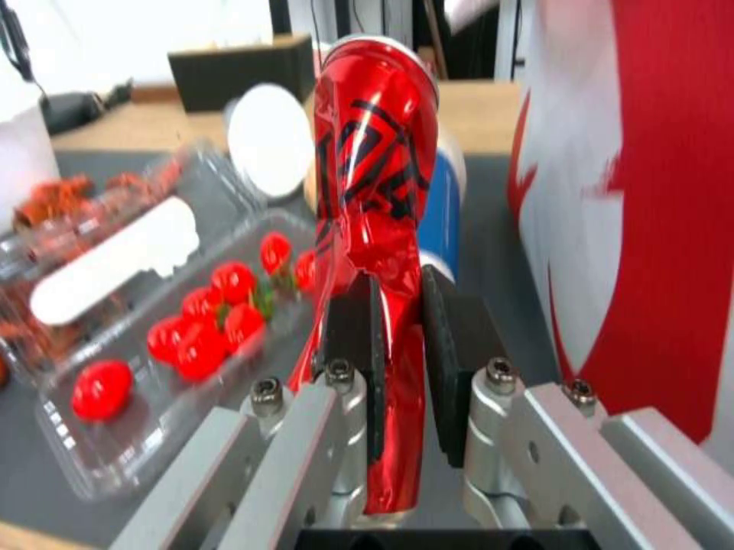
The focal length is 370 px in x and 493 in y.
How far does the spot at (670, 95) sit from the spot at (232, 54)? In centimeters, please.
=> 63.8 centimeters
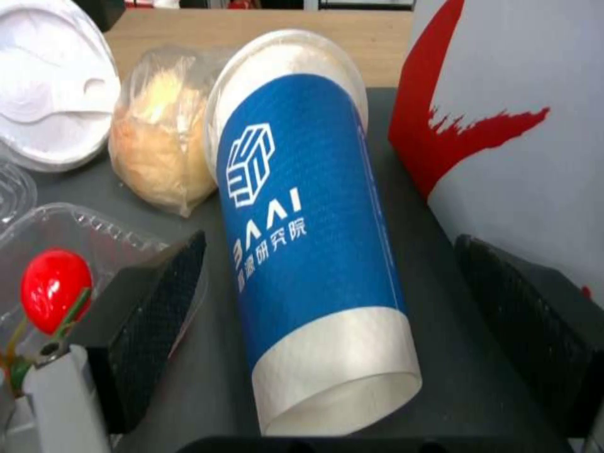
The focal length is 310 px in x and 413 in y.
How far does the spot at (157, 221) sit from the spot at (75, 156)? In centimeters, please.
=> 7.5 centimeters
